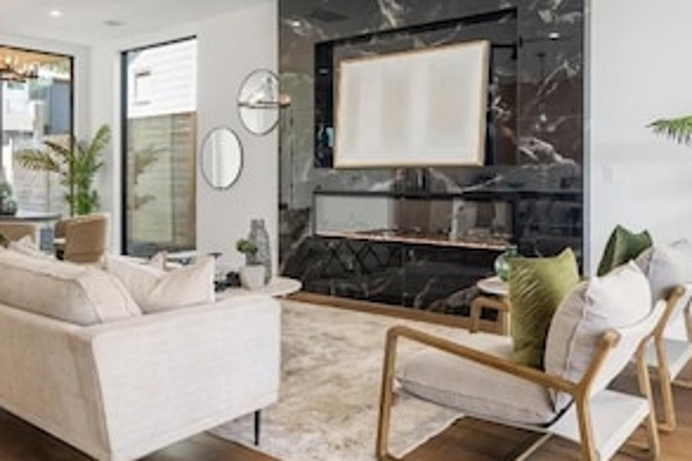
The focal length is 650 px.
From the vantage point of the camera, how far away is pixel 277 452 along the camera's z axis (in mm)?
2867

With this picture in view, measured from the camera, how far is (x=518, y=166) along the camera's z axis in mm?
4987

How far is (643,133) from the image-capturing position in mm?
4522

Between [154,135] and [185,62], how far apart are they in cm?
112

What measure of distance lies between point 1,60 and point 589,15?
517cm

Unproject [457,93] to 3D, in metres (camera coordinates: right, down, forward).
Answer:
(0.92, -1.15, 5.30)

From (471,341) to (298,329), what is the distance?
205 cm

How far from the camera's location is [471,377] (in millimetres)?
2462

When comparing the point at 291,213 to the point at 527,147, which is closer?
the point at 527,147

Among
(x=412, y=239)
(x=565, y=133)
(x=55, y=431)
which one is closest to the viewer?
(x=55, y=431)

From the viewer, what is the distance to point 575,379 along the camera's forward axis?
217 cm

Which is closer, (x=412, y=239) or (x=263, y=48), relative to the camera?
(x=412, y=239)

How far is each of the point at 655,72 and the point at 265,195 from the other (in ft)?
13.3

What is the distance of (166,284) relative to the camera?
2.65 m

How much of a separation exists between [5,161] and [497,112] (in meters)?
6.55

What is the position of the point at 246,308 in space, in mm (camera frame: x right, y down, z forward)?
(-416, 317, 2767)

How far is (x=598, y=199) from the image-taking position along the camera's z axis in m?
4.74

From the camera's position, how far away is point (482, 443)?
2.99m

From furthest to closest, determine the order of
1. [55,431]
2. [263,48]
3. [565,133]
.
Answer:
[263,48] > [565,133] > [55,431]

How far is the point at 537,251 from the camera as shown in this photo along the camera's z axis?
4913 millimetres

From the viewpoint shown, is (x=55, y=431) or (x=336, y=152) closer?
(x=55, y=431)

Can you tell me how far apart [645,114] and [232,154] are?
4.43 metres

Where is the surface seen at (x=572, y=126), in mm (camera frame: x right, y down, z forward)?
(1656, -772, 4674)
